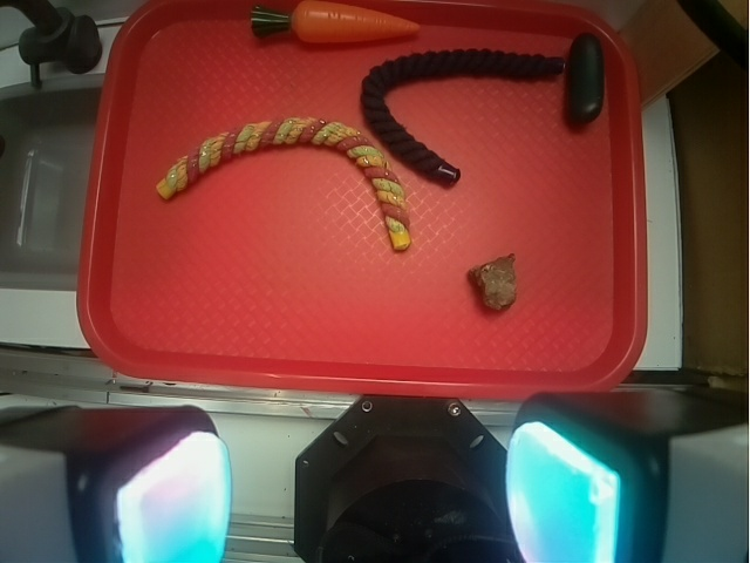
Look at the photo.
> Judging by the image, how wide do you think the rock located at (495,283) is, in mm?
28
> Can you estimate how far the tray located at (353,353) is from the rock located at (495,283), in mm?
110
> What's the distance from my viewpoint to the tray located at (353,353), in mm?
281
